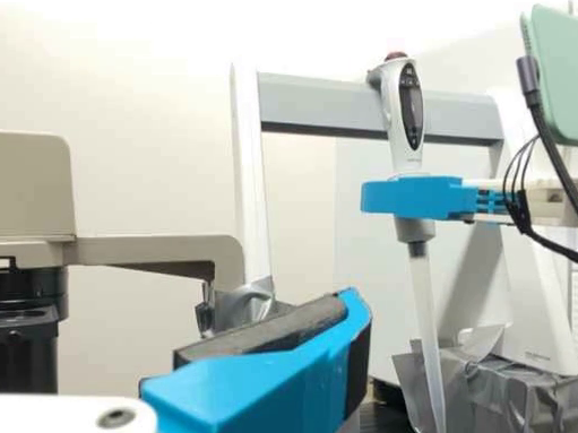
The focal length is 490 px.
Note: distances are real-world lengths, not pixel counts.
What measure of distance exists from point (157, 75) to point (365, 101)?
72.4cm

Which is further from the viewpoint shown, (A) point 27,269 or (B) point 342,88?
(B) point 342,88

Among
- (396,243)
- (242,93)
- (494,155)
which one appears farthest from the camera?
(396,243)

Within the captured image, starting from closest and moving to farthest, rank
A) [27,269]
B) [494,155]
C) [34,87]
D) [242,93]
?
1. [27,269]
2. [242,93]
3. [494,155]
4. [34,87]

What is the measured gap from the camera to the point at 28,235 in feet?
1.014

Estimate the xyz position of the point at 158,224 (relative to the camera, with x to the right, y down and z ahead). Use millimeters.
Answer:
(-274, 17, 1049)

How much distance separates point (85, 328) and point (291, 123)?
765mm

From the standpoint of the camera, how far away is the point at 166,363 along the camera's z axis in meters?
1.041

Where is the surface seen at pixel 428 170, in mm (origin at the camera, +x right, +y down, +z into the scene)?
(170, -57, 605)

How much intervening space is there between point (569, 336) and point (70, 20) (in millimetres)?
1024

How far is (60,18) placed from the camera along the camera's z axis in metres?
1.011

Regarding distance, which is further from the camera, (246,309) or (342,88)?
(342,88)

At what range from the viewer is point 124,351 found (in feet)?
3.339

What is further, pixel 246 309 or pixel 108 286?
pixel 108 286

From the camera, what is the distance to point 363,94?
0.456 m

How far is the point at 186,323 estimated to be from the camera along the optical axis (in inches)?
41.63

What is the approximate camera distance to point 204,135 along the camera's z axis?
108.7cm

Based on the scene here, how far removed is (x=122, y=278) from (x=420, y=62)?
71.9 cm

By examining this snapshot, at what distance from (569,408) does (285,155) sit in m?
0.824

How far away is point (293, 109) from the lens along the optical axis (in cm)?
43.2

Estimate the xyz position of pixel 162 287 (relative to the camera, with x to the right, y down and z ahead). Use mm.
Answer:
(-268, 152, 1048)

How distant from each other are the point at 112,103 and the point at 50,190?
0.772 m

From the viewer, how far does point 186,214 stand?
3.505 feet
